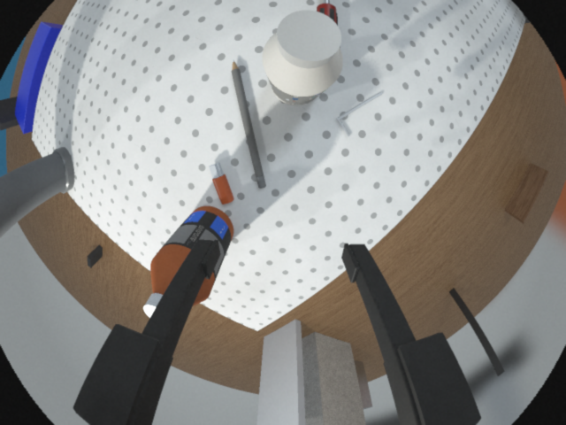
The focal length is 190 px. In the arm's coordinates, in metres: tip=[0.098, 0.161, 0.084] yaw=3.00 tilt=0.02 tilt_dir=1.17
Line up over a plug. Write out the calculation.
Plug: pixel (221, 183)
Where the gripper would land: (283, 182)
Offset right in the picture ≈ -0.068 m
Offset up in the picture ≈ 0.001 m
Picture right, in the arm's axes = (cos(yaw), sin(yaw)) = (cos(3.00), sin(3.00)) = (-0.990, 0.141)
Picture up, in the arm's axes = (-sin(yaw), cos(yaw)) = (-0.141, -0.990)
Move = offset right · picture right + offset up · picture up = -0.068 · (-0.990, 0.141) + 0.001 · (-0.141, -0.990) = (0.067, -0.011) m
Target = tip + move = (0.098, 0.161) + (0.067, -0.011) = (0.165, 0.150) m
Distance to move = √(0.067² + (-0.011)²) = 0.068 m
Lined up already (within 0.02 m)? 0.068 ≥ 0.02, so no
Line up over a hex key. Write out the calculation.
Hex key: pixel (353, 110)
Where the gripper would land: (283, 182)
Offset right in the picture ≈ 0.072 m
Offset up in the picture ≈ 0.086 m
Picture right, in the arm's axes = (cos(yaw), sin(yaw)) = (cos(3.00), sin(3.00)) = (-0.990, 0.141)
Picture up, in the arm's axes = (-sin(yaw), cos(yaw)) = (-0.141, -0.990)
Move = offset right · picture right + offset up · picture up = 0.072 · (-0.990, 0.141) + 0.086 · (-0.141, -0.990) = (-0.083, -0.075) m
Target = tip + move = (0.098, 0.161) + (-0.083, -0.075) = (0.015, 0.086) m
Distance to move = √((-0.083)² + (-0.075)²) = 0.112 m
Lined up already (within 0.02 m)? 0.112 ≥ 0.02, so no
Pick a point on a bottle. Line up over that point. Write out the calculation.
Bottle: pixel (181, 244)
Where the gripper would land: (283, 182)
Offset right in the picture ≈ -0.088 m
Offset up in the picture ≈ -0.032 m
Picture right, in the arm's axes = (cos(yaw), sin(yaw)) = (cos(3.00), sin(3.00)) = (-0.990, 0.141)
Picture up, in the arm's axes = (-sin(yaw), cos(yaw)) = (-0.141, -0.990)
Move = offset right · picture right + offset up · picture up = -0.088 · (-0.990, 0.141) + (-0.032) · (-0.141, -0.990) = (0.092, 0.019) m
Target = tip + move = (0.098, 0.161) + (0.092, 0.019) = (0.190, 0.180) m
Distance to move = √(0.092² + 0.019²) = 0.094 m
Lined up already (within 0.02 m)? 0.094 ≥ 0.02, so no
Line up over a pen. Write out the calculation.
Pen: pixel (248, 125)
Where the gripper would land: (283, 182)
Offset right in the picture ≈ -0.037 m
Offset up in the picture ≈ 0.063 m
Picture right, in the arm's axes = (cos(yaw), sin(yaw)) = (cos(3.00), sin(3.00)) = (-0.990, 0.141)
Picture up, in the arm's axes = (-sin(yaw), cos(yaw)) = (-0.141, -0.990)
Move = offset right · picture right + offset up · picture up = -0.037 · (-0.990, 0.141) + 0.063 · (-0.141, -0.990) = (0.028, -0.068) m
Target = tip + move = (0.098, 0.161) + (0.028, -0.068) = (0.126, 0.093) m
Distance to move = √(0.028² + (-0.068)²) = 0.074 m
Lined up already (within 0.02 m)? 0.074 ≥ 0.02, so no
